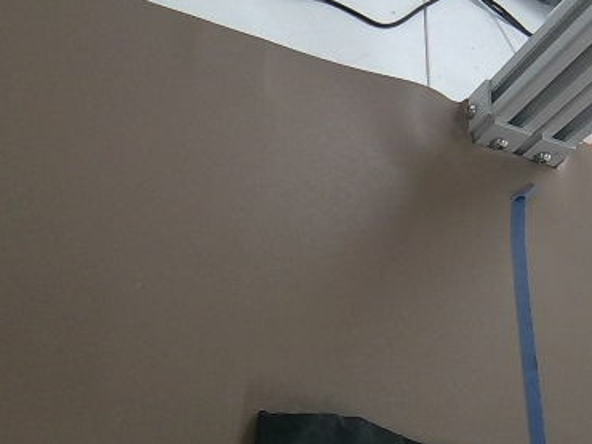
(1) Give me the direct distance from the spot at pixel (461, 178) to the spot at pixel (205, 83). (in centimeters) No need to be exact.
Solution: 15 cm
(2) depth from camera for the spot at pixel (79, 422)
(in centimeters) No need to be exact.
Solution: 29 cm
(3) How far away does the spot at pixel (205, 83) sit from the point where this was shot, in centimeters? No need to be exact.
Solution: 39 cm
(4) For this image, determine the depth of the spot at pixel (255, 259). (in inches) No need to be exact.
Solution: 14 in
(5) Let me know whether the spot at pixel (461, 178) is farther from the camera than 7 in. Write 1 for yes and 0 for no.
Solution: 1
